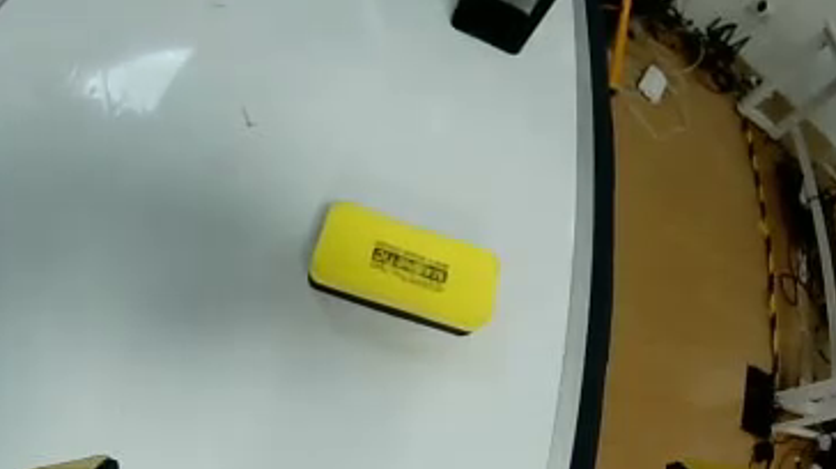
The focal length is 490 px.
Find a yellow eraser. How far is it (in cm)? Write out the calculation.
Pixel: (377, 260)
Edges: (317, 240), (492, 298)
Size in the image = sqrt((492 - 317)^2 + (298 - 240)^2) = 184 px
Physical size ≈ 10.8 cm
Distance = focal length * physical size / size in the image = 490 * 10.8 / 184 = 28.8 cm
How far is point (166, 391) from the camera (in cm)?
24.3
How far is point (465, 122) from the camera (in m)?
0.36
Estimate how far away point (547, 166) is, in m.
0.37
